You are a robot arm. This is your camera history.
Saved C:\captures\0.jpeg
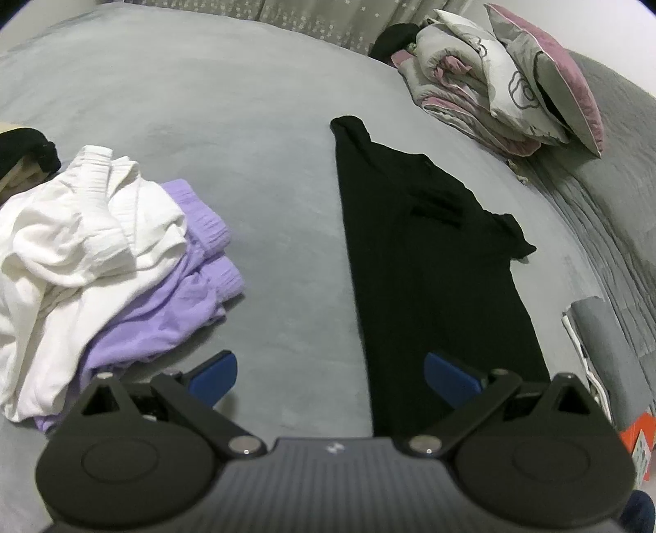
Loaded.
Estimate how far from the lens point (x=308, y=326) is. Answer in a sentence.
The z-distance from the camera to point (x=308, y=326) is 23.7 cm.
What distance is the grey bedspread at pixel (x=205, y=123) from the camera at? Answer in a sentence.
The grey bedspread at pixel (x=205, y=123) appears at a camera distance of 34.3 cm.
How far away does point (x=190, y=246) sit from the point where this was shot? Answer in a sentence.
Point (x=190, y=246) has a depth from the camera of 19.7 cm.
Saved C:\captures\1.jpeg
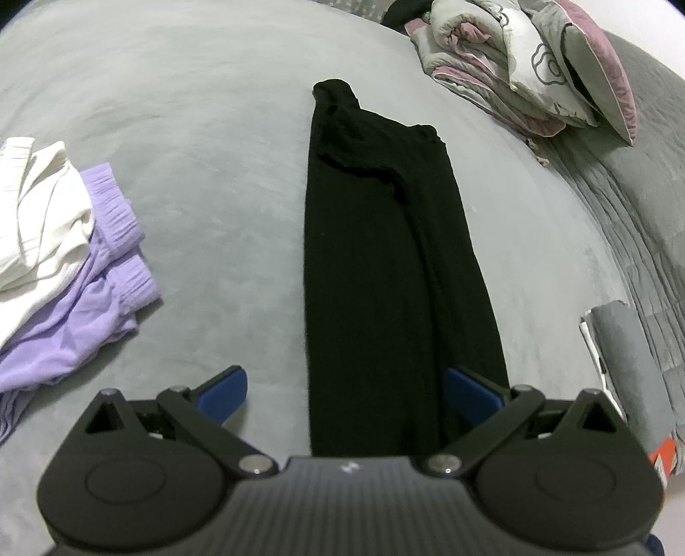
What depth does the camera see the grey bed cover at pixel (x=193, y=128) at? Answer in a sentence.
The depth of the grey bed cover at pixel (x=193, y=128) is 25.8 cm.
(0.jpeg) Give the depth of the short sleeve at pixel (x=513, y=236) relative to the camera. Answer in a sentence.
The camera is separated from the short sleeve at pixel (x=513, y=236) by 48.8 cm.
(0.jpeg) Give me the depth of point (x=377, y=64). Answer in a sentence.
Measured from the camera, point (x=377, y=64) is 108.4 cm away.
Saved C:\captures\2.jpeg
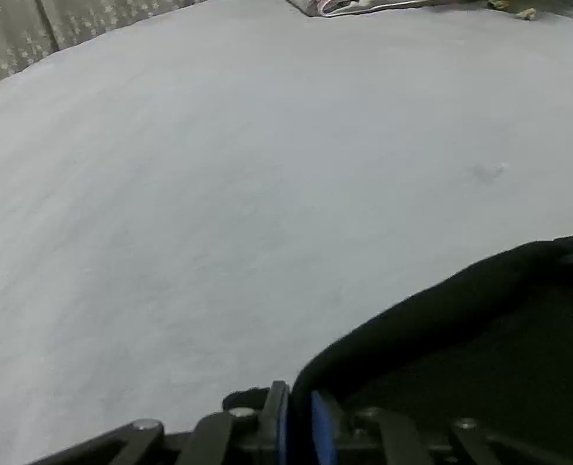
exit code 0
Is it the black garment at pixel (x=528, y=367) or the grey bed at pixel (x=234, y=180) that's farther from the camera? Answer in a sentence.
When the black garment at pixel (x=528, y=367) and the grey bed at pixel (x=234, y=180) are compared by camera distance, the farther is the grey bed.
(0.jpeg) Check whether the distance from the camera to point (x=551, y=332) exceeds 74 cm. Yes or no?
No.
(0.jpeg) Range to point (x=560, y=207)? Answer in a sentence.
From the lens, point (x=560, y=207) is about 81.2 cm away.
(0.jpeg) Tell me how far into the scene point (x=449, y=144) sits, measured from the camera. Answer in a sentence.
Seen from the camera, point (x=449, y=144) lies at a depth of 69.1 cm.
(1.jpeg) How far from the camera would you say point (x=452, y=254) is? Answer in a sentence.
The depth of point (x=452, y=254) is 31.3 cm.
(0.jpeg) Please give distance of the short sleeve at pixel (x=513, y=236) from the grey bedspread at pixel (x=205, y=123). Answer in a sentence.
The distance separating the short sleeve at pixel (x=513, y=236) and the grey bedspread at pixel (x=205, y=123) is roughly 53.1 cm.
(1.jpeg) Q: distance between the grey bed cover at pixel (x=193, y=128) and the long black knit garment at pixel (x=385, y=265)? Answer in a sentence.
The grey bed cover at pixel (x=193, y=128) and the long black knit garment at pixel (x=385, y=265) are 23.2 cm apart.
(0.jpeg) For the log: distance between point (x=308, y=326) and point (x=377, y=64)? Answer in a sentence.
A straight line from point (x=308, y=326) to point (x=377, y=64) would be 133.0 cm long.
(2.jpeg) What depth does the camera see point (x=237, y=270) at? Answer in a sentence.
Seen from the camera, point (x=237, y=270) lies at a depth of 26.3 cm.
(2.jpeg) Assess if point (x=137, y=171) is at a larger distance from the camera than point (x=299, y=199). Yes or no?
Yes.
